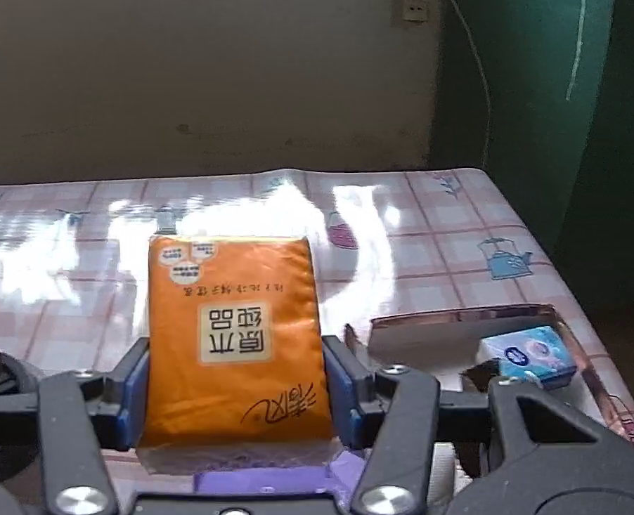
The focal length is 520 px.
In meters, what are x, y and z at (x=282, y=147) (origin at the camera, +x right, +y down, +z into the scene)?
(-0.081, -0.264, 1.234)

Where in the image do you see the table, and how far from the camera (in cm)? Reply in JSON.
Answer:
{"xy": [408, 223], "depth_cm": 56.0}

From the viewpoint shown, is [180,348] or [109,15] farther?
[109,15]

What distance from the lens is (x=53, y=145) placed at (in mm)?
1098

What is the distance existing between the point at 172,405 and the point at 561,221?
79.0 cm

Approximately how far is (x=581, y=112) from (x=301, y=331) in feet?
2.368

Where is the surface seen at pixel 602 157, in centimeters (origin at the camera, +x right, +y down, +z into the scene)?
(43.8, -14.1, 69.9)

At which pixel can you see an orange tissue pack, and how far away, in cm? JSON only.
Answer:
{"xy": [236, 342], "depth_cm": 12.0}

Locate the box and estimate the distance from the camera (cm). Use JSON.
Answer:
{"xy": [479, 335], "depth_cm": 41.8}

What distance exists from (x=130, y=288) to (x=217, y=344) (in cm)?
37.0

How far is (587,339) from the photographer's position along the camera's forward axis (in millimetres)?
426

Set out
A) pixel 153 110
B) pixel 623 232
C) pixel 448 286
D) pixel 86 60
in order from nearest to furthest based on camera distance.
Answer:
pixel 448 286, pixel 623 232, pixel 86 60, pixel 153 110

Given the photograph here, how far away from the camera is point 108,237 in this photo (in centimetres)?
51.3

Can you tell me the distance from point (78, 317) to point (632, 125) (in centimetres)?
77.7

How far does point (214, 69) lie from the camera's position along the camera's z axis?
1082 millimetres

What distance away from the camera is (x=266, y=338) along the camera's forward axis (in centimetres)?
12.1

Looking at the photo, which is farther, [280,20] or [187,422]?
[280,20]

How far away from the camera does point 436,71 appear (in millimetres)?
1192

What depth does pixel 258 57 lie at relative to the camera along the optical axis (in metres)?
1.087

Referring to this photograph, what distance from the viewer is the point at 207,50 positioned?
1054mm
